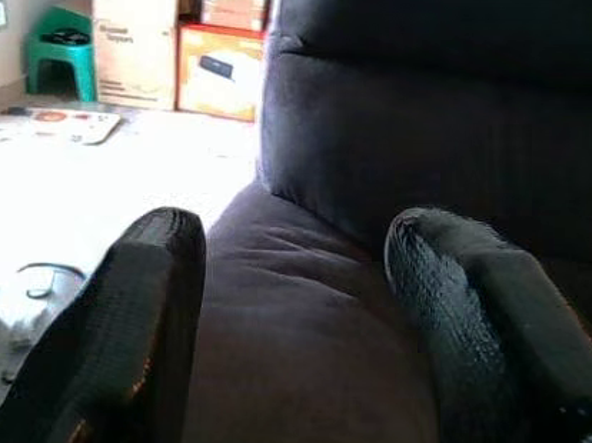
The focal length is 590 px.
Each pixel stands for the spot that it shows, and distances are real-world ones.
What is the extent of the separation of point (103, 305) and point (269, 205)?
638 mm

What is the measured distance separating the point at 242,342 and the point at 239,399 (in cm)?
6.3

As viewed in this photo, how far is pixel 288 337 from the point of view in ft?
1.575

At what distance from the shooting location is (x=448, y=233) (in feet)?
0.281

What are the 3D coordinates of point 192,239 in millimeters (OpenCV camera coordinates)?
(-16, 3, 90)

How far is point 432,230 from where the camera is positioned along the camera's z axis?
8.9 centimetres

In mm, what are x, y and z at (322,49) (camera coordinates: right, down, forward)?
(31, -205, 674)

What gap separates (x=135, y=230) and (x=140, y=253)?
0.44 inches

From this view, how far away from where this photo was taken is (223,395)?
0.409 m

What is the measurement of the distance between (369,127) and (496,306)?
0.605m

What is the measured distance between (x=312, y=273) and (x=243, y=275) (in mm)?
72

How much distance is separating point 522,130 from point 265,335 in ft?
1.257

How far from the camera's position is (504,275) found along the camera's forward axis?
0.071 metres

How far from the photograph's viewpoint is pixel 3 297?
1002 millimetres

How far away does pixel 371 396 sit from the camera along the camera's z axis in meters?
0.466

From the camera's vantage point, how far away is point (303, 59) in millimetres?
685

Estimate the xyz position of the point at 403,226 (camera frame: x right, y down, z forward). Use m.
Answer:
(0.018, 0.001, 0.100)

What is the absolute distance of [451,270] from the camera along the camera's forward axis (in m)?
0.077
